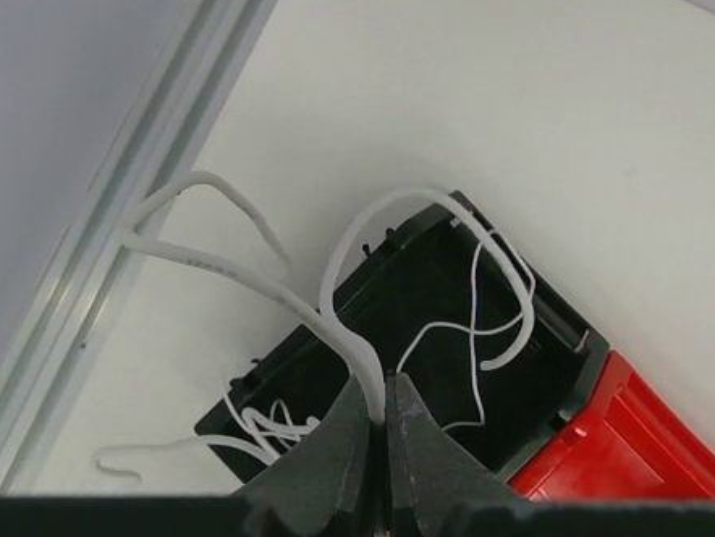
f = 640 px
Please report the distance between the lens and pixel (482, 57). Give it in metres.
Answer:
0.388m.
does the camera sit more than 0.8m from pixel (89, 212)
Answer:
No.
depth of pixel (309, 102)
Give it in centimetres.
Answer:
39.2cm.
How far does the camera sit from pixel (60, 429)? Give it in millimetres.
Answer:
376mm.
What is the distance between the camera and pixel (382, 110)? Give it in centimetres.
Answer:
38.8cm.
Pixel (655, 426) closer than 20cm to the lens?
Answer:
No.
